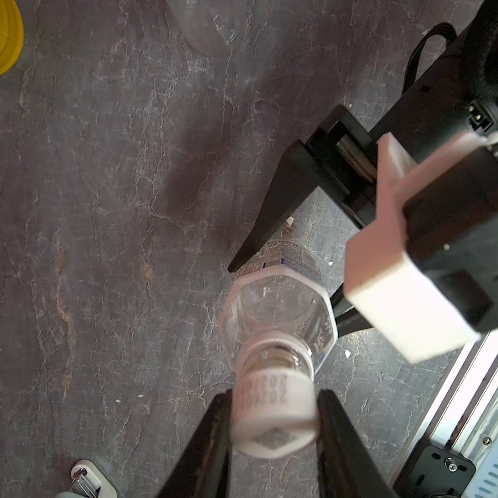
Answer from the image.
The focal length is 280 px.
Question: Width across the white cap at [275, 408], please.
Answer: ~2.5 cm

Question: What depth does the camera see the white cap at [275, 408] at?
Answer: ~7.7 cm

